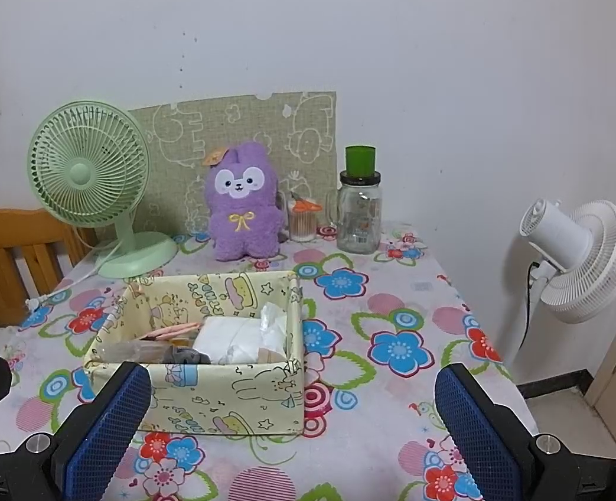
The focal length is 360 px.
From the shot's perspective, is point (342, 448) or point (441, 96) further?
point (441, 96)

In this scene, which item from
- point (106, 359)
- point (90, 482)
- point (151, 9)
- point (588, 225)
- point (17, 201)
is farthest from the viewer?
point (17, 201)

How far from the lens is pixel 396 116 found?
2.229 feet

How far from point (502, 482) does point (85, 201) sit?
599 mm

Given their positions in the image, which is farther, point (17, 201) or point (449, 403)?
point (17, 201)

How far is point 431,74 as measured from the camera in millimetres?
643

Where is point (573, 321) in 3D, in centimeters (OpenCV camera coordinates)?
(57.2, 14.3, 61.7)

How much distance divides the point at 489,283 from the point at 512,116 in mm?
423

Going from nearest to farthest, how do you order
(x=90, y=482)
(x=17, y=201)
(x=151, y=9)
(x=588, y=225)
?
(x=90, y=482), (x=151, y=9), (x=588, y=225), (x=17, y=201)

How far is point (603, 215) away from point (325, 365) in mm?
679

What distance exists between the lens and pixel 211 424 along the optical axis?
11.64 inches

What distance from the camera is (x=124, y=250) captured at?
2.077 feet

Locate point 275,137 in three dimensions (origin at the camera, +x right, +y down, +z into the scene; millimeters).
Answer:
(-62, -221, 690)

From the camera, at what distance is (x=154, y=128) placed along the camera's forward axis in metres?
0.66

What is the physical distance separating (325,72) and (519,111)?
442 millimetres

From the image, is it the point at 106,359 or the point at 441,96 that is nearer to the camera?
the point at 106,359

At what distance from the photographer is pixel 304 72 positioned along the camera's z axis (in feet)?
2.09

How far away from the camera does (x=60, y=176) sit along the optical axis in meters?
0.46

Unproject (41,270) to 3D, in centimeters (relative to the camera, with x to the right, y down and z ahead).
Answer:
(-67.3, 4.5, 74.2)

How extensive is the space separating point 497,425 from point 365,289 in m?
0.47

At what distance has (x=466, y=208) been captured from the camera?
76.8 centimetres

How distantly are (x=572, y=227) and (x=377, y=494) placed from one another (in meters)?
0.66

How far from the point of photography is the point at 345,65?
2.080 ft
